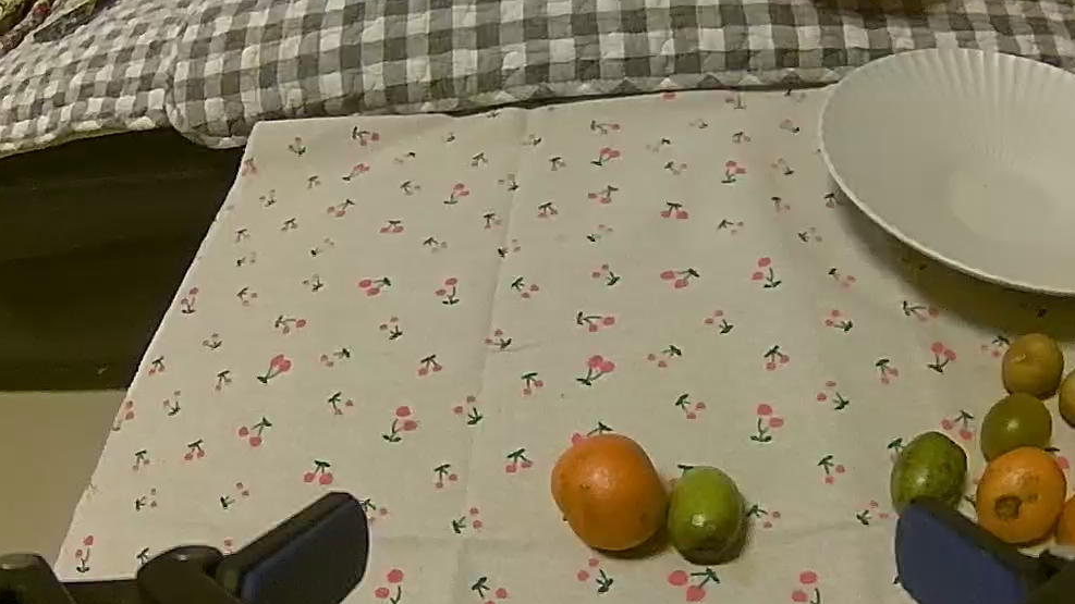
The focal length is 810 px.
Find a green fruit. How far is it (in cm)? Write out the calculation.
Pixel: (705, 513)
Edge pixels: (709, 466), (709, 565)
Apparent span = 565 - 466 = 99 px
Real span ≈ 3.6 cm
Depth = focal length × real span / apparent span = 810 × 3.6 / 99 = 29.5 cm
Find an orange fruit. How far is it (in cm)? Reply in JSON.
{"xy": [608, 491], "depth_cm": 27.2}
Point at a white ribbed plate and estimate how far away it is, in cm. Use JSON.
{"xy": [881, 124], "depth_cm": 42.3}
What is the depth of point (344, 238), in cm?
42.6
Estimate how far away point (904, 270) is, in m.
0.378
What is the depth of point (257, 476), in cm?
31.8
